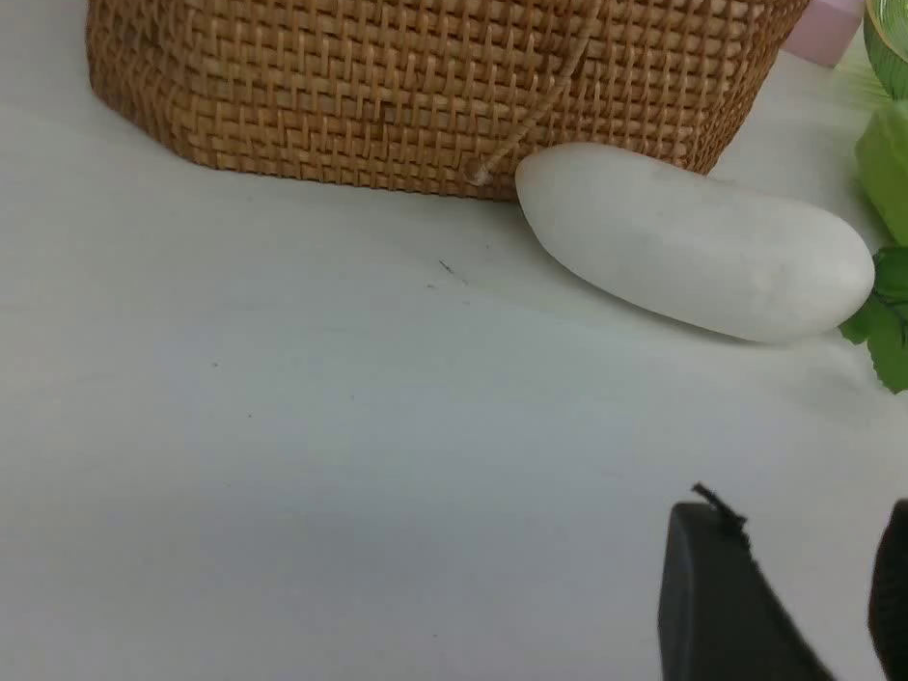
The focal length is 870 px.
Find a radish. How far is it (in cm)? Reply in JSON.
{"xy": [694, 241], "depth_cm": 29.2}
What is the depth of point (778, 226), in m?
0.29
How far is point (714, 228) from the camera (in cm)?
29.2
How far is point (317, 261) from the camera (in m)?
0.29
